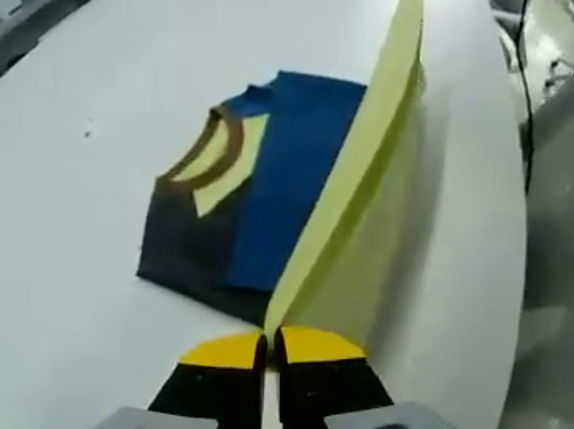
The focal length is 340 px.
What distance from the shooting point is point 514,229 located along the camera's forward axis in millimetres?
298

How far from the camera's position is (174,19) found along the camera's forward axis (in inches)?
24.62

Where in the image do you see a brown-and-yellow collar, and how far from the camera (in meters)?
[229,153], 0.381 meters

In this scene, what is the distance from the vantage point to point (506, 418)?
209 mm

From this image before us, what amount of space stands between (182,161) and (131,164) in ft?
0.238

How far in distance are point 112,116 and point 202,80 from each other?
6.02 inches

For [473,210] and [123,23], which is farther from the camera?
[123,23]

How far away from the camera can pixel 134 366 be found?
0.260 m

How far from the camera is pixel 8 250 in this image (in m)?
0.332

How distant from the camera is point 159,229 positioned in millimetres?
330

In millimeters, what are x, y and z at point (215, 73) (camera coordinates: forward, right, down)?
(480, -110, -215)

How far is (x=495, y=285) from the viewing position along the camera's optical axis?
0.271 metres

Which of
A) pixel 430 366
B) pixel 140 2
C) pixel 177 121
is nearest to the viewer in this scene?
pixel 430 366

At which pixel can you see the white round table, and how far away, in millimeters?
(29, 255), 327 millimeters

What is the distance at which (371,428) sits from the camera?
0.057 meters

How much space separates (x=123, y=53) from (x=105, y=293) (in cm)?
50.5

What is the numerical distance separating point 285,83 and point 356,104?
10.2 centimetres

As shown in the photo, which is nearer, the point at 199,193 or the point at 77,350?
the point at 77,350

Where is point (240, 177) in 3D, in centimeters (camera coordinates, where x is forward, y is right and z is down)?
(36.0, -5.0, -4.0)
